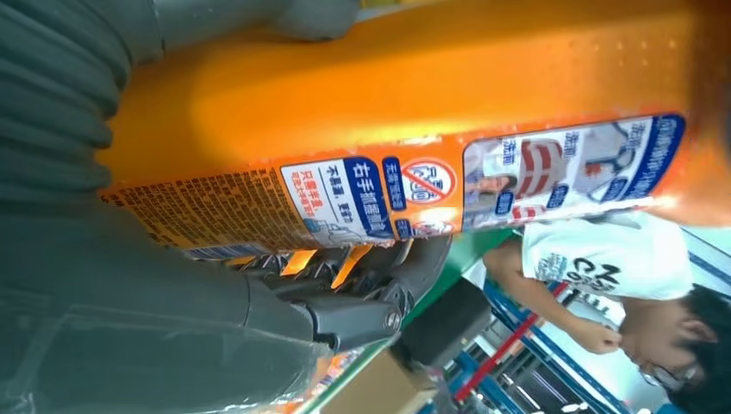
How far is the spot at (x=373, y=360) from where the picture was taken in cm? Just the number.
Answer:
82.9
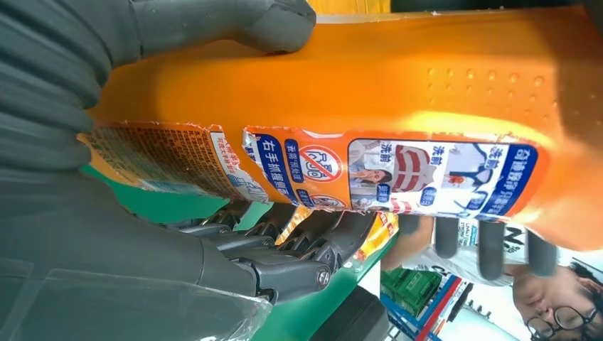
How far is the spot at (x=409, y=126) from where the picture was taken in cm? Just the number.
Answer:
9.1
